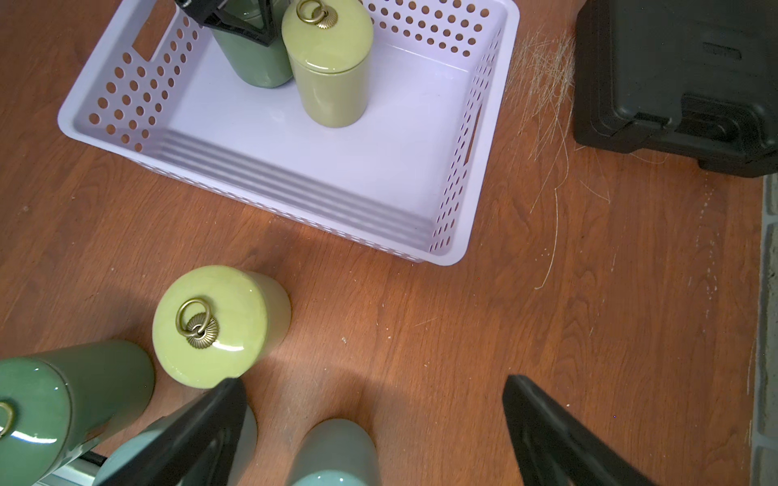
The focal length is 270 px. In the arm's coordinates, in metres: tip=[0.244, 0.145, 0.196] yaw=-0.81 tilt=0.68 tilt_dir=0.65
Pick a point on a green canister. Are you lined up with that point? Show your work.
Green canister: at (74, 393)
Going straight down, the gripper lands at: (363, 334)
Error right in the picture ≈ -0.195 m
Error up in the picture ≈ -0.028 m
Picture right, in the arm's axes = (cos(yaw), sin(yaw)) = (cos(-0.81), sin(-0.81)) = (0.689, -0.724)
Picture up, in the arm's axes = (-sin(yaw), cos(yaw)) = (0.724, 0.689)
Move = error right × picture right + error up × picture up = -0.195 × (0.689, -0.724) + (-0.028) × (0.724, 0.689) = (-0.155, 0.122) m
Goal = tip + move = (0.244, 0.145) + (-0.155, 0.122) = (0.089, 0.267) m
Distance to move = √((-0.155)² + 0.122²) = 0.197 m
Lined up (within 0.02 m)? 0.197 ≥ 0.02, so no
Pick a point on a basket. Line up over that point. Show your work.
Basket: at (382, 181)
Going straight down, the gripper lands at: (363, 334)
Error right in the picture ≈ 0.019 m
Error up in the picture ≈ 0.153 m
Picture right, in the arm's axes = (cos(yaw), sin(yaw)) = (cos(-0.81), sin(-0.81)) = (0.689, -0.724)
Picture up, in the arm's axes = (-sin(yaw), cos(yaw)) = (0.724, 0.689)
Move = error right × picture right + error up × picture up = 0.019 × (0.689, -0.724) + 0.153 × (0.724, 0.689) = (0.124, 0.092) m
Goal = tip + move = (0.244, 0.145) + (0.124, 0.092) = (0.368, 0.237) m
Distance to move = √(0.124² + 0.092²) = 0.154 m
Already lined up (within 0.02 m)? 0.154 ≥ 0.02, so no
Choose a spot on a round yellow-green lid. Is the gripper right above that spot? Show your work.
Round yellow-green lid: at (330, 49)
Going straight down, the gripper lands at: (363, 334)
Error right in the picture ≈ -0.034 m
Error up in the picture ≈ 0.224 m
Picture right, in the arm's axes = (cos(yaw), sin(yaw)) = (cos(-0.81), sin(-0.81)) = (0.689, -0.724)
Picture up, in the arm's axes = (-sin(yaw), cos(yaw)) = (0.724, 0.689)
Move = error right × picture right + error up × picture up = -0.034 × (0.689, -0.724) + 0.224 × (0.724, 0.689) = (0.139, 0.179) m
Goal = tip + move = (0.244, 0.145) + (0.139, 0.179) = (0.383, 0.324) m
Distance to move = √(0.139² + 0.179²) = 0.227 m
Lined up (within 0.02 m)? 0.227 ≥ 0.02, so no
